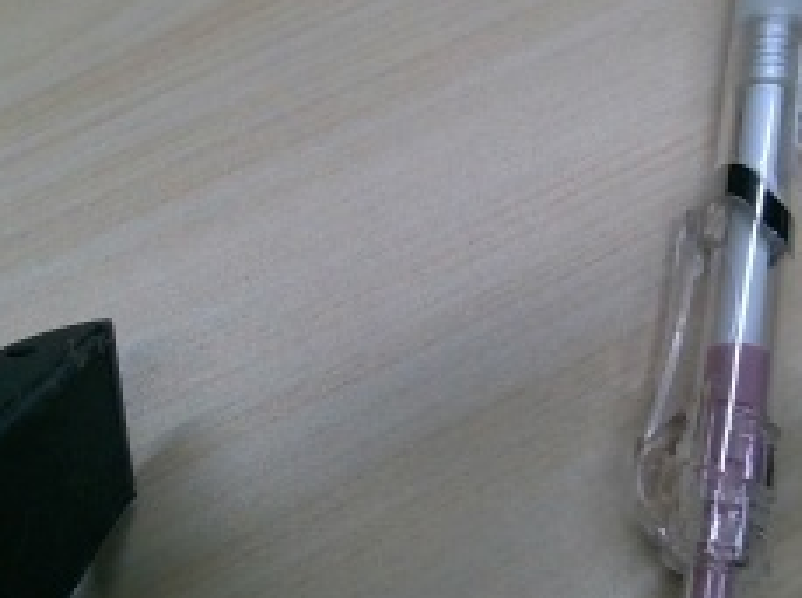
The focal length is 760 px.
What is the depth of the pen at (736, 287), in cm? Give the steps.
Actual size: about 1.5 cm
Endpoints: (668, 282), (776, 291)
Size in the image = sqrt((776 - 668)^2 + (291 - 282)^2) = 108 px
Distance from the camera = focal length * actual size / size in the image = 760 * 1.5 / 108 = 10.6 cm
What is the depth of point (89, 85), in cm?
12.8
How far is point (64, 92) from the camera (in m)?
0.128
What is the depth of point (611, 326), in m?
0.110
